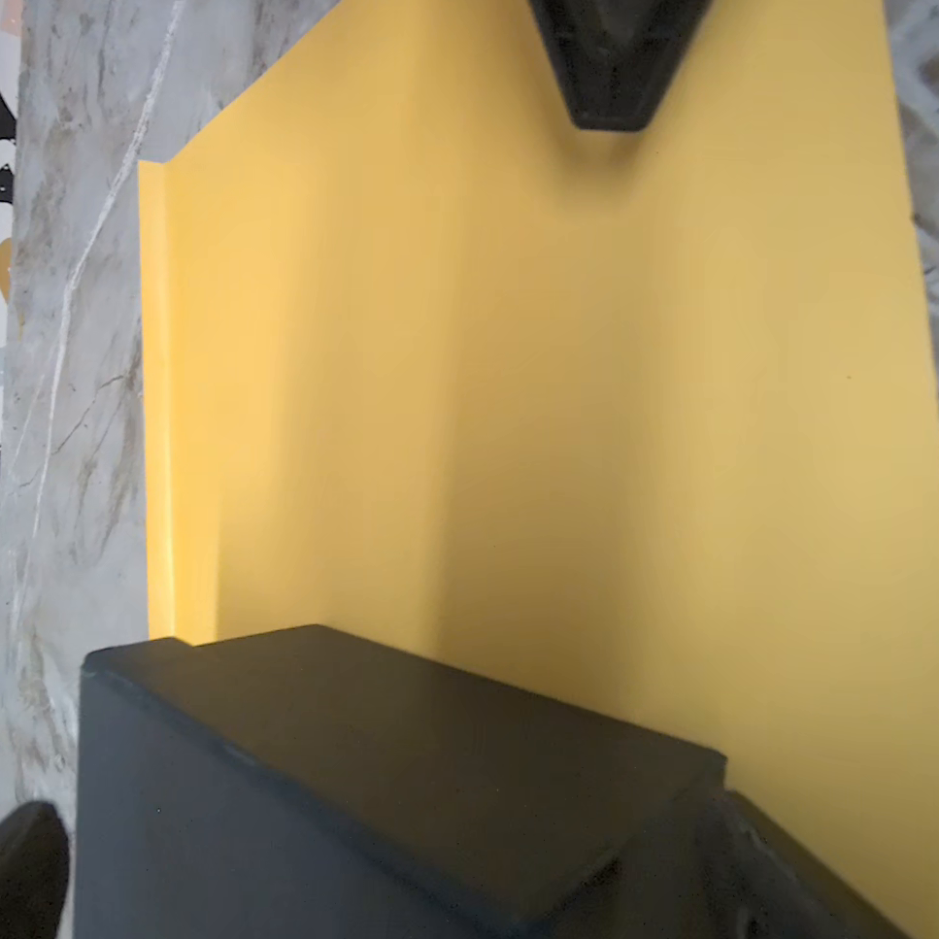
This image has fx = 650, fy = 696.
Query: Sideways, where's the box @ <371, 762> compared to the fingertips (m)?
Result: left: 0.002
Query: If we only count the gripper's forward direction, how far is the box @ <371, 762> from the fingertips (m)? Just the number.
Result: 0.015
